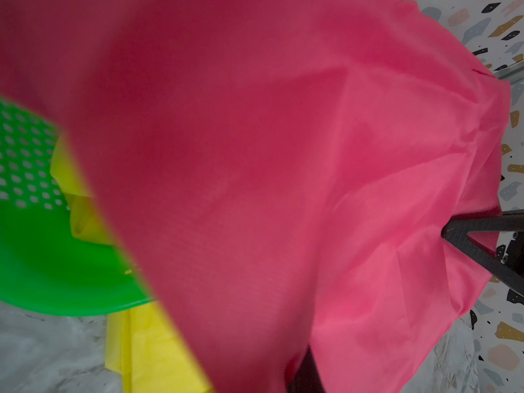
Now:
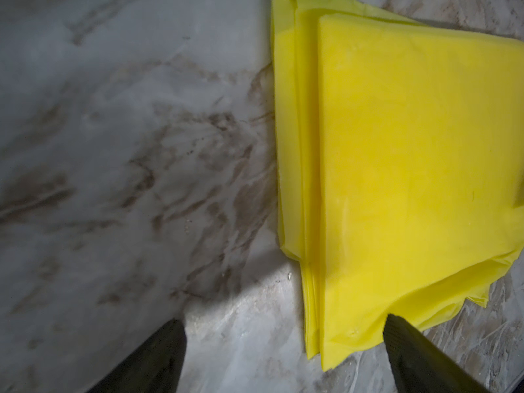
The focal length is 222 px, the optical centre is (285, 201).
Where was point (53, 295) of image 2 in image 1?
out of view
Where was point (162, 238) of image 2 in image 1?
out of view
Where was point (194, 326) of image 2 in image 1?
out of view
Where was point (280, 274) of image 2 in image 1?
out of view
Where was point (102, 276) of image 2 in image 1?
out of view
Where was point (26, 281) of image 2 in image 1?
out of view
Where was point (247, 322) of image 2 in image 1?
out of view
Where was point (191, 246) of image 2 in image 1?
out of view
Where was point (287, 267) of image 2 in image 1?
out of view
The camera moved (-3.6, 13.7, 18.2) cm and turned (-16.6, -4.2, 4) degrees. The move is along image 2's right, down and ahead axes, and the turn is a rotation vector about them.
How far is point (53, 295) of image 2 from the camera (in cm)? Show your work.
Match in image 1: out of view, so can't triangulate
Estimated depth: about 7.8 cm
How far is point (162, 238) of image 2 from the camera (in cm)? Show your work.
Match in image 1: out of view, so can't triangulate
Estimated depth: about 9.0 cm
